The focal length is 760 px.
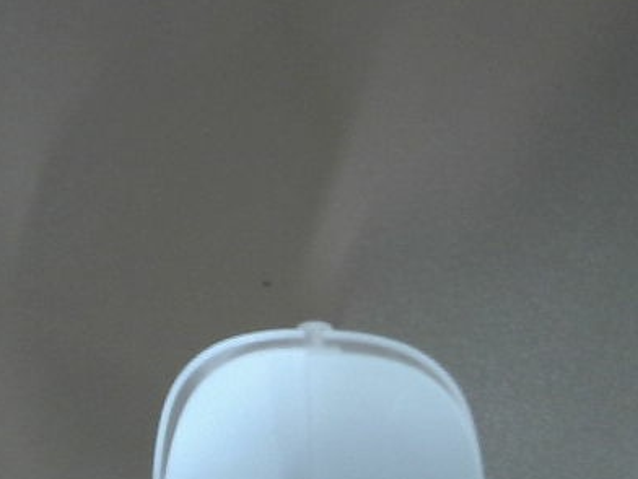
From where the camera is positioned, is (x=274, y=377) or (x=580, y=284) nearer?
(x=274, y=377)

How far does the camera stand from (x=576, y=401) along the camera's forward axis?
0.203m

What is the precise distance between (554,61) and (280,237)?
0.234 ft

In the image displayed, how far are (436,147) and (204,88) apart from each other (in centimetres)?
5.4

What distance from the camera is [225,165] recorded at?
0.168 metres

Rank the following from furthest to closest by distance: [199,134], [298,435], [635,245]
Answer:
[635,245] → [199,134] → [298,435]

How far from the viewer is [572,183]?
179 mm

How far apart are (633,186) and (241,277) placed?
0.093m

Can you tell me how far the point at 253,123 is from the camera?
0.543 feet

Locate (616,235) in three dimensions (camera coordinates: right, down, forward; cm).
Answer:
(7.0, -0.1, 18.5)

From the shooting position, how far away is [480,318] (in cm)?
19.1

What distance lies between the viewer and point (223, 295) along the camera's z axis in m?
0.180

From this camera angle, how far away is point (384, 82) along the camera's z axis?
0.543 feet

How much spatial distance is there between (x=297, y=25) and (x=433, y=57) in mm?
30

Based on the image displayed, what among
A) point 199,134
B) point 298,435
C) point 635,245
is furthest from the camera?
point 635,245

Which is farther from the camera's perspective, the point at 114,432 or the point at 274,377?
the point at 114,432

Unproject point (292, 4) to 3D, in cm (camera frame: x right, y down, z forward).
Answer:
(-0.6, -4.9, 15.7)

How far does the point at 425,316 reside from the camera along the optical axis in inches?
7.46

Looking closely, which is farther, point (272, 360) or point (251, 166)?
point (251, 166)

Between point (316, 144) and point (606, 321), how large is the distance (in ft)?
0.285

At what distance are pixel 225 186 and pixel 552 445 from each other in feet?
0.370

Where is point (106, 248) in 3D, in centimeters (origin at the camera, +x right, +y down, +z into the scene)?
(-4.9, 0.2, 17.2)

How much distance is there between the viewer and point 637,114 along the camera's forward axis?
0.570 feet
